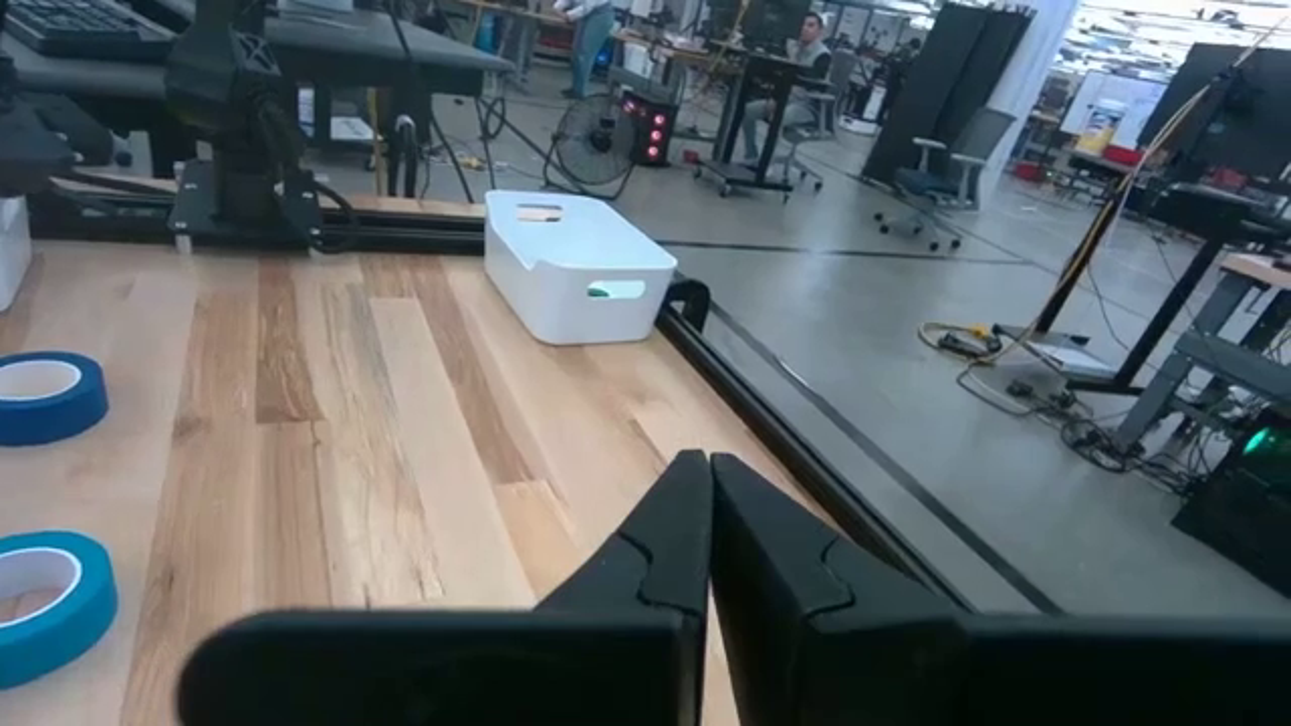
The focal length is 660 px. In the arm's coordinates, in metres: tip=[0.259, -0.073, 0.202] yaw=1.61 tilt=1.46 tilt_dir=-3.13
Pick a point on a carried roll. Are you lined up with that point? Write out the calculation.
Carried roll: pixel (51, 382)
Where the gripper would land if lowered straight down: below the image
Error right in the image ~ -0.320 m
Error up in the image ~ 0.240 m
Image right, in the arm's axes = (cos(yaw), sin(yaw)) = (cos(1.61), sin(1.61)) = (-0.039, 0.999)
Image up, in the arm's axes = (-sin(yaw), cos(yaw)) = (-0.999, -0.039)
Move = error right * image right + error up * image up = -0.320 * (-0.039, 0.999) + 0.240 * (-0.999, -0.039) = (-0.227, -0.329) m
Goal = tip + move = (0.259, -0.073) + (-0.227, -0.329) = (0.032, -0.402) m
Distance to move = sqrt((-0.227)**2 + (-0.329)**2) = 0.400 m
Lined up (within 0.02 m)? 0.400 >= 0.02, so no
